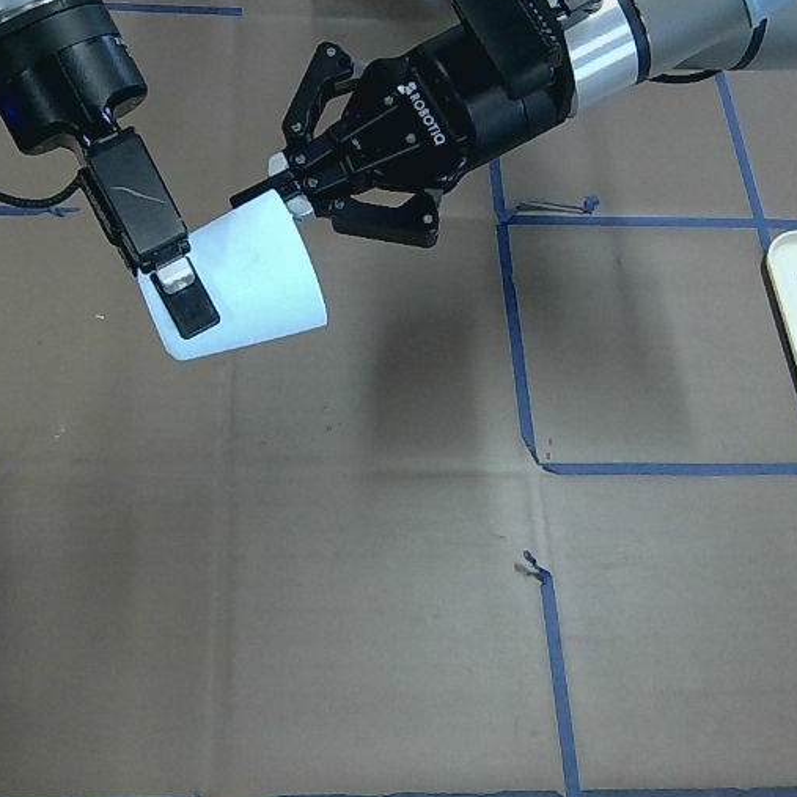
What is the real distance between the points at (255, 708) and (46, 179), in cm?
49.3
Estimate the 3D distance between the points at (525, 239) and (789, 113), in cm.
31.0
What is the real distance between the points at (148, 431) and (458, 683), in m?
0.302
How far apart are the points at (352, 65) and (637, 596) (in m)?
0.465
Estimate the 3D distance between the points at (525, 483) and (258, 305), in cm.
37.7
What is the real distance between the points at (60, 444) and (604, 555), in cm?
42.9
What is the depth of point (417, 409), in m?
0.889
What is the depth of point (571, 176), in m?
1.008
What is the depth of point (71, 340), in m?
0.902
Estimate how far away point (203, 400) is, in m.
0.879
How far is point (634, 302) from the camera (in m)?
0.945
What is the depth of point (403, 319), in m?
0.930
